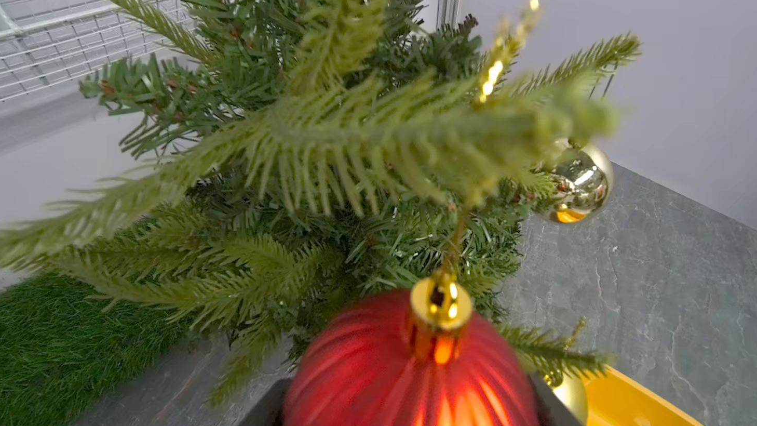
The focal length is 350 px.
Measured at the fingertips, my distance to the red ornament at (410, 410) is 36 mm.
